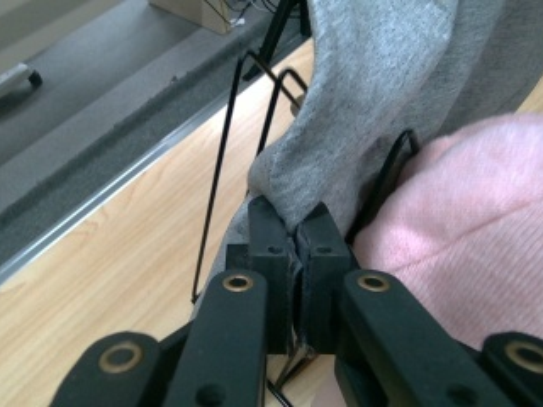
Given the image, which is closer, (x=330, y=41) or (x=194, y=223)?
(x=330, y=41)

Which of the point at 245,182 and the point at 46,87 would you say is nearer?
the point at 245,182

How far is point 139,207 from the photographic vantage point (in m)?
0.357

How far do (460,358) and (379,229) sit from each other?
0.082m

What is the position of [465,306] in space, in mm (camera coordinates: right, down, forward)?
(57, 30, 112)

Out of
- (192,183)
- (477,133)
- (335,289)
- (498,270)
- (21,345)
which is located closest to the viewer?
(335,289)

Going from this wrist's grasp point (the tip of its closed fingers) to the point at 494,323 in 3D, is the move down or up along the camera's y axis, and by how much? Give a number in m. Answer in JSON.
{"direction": "down", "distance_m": 0.025}

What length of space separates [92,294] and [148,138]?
101.7 centimetres

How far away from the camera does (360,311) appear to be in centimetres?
6.4

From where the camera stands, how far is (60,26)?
1064mm

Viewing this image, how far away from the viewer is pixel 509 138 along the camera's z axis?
0.406 feet

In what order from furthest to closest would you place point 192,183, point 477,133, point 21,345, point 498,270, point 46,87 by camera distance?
1. point 46,87
2. point 192,183
3. point 21,345
4. point 477,133
5. point 498,270

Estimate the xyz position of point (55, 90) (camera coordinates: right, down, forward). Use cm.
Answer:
(-89.5, -46.7, 145.7)

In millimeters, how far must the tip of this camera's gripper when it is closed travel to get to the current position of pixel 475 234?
60

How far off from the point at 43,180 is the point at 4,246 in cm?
24.9

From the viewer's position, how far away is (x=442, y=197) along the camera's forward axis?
0.403ft

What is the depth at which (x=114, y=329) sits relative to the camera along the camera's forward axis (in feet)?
0.954

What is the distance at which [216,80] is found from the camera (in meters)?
1.377

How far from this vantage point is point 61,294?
0.313 m

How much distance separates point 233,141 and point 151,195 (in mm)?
103

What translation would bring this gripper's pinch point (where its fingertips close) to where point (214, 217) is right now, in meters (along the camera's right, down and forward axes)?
(-0.055, 0.006, 0.229)

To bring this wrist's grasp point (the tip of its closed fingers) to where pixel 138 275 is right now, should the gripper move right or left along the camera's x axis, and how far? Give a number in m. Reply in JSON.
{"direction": "left", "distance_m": 0.119}

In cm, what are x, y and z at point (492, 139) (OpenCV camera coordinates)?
(7.3, -2.1, 12.7)

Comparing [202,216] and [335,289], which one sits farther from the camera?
[202,216]

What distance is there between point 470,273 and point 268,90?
0.361 metres

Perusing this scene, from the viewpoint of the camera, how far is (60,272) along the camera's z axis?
1.068ft

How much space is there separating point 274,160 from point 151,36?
5.753ft
